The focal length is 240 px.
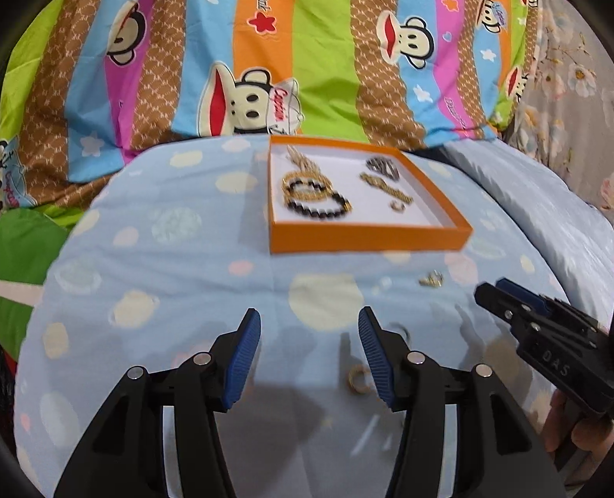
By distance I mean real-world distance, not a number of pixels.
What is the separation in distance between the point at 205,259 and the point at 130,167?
0.25m

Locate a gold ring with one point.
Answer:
(359,380)

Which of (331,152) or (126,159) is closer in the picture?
(331,152)

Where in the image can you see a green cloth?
(24, 250)

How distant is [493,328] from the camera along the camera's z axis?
0.16m

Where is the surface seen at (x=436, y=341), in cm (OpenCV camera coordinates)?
(9.8, 7.0, 15.2)

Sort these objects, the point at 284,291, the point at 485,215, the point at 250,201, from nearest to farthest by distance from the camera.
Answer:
the point at 284,291
the point at 250,201
the point at 485,215

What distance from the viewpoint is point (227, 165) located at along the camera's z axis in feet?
0.96

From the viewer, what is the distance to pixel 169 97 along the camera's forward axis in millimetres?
367

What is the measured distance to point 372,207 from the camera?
0.868ft

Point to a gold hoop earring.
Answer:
(431, 279)

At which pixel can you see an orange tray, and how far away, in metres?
[366,233], 0.191 metres

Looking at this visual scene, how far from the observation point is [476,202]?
0.33 m

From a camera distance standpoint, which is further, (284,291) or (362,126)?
(362,126)

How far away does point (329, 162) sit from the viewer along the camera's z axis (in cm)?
33.3

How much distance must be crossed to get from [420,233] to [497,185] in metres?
0.32

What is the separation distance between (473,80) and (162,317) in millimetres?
997

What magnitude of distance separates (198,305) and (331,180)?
0.22 m

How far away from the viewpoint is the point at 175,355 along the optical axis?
0.13 meters

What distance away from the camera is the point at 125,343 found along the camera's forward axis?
0.12 metres

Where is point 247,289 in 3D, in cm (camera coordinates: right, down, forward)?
(-4.3, 3.0, 16.9)
